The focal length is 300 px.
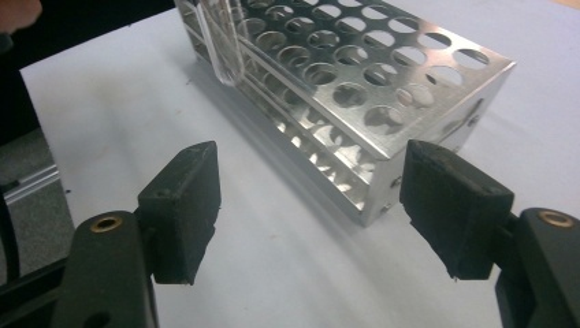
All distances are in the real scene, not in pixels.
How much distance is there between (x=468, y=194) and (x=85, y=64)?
1.240ft

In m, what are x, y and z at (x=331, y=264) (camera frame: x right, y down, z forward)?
(0.025, 0.060, 0.176)

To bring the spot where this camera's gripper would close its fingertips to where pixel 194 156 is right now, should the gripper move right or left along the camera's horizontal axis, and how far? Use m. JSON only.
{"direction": "left", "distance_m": 0.037}

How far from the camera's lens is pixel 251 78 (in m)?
0.216

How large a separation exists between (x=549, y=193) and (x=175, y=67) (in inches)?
12.85

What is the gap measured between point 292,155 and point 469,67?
0.125 metres

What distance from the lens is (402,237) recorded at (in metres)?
0.182

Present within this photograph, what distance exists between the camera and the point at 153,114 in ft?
0.866

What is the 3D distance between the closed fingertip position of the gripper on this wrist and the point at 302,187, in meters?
0.096

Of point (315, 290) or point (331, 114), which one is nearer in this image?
point (331, 114)

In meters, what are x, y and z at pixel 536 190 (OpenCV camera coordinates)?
(0.162, 0.018, 0.193)

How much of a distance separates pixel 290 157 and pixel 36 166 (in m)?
1.296

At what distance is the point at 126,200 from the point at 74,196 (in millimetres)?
43

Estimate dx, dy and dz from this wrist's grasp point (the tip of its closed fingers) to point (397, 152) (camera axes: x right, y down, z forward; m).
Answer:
(0.038, -0.012, 0.018)

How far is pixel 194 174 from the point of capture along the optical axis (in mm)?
81

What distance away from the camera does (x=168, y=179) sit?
0.251ft

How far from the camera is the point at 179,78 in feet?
0.956

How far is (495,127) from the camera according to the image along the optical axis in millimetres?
225

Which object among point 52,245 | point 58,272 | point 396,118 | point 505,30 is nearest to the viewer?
point 58,272

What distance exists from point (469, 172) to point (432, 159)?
11 millimetres

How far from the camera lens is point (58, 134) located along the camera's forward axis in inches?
10.23

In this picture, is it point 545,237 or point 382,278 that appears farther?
point 382,278

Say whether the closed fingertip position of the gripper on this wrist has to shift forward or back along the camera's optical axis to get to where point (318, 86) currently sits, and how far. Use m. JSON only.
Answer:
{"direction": "forward", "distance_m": 0.046}

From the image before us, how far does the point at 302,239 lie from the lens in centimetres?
18.6

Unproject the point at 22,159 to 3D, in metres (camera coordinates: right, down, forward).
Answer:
(-1.022, -0.017, 1.130)

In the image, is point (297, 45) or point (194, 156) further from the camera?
point (297, 45)

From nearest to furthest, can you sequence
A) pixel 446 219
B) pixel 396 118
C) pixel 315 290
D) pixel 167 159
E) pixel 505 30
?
1. pixel 446 219
2. pixel 396 118
3. pixel 315 290
4. pixel 167 159
5. pixel 505 30
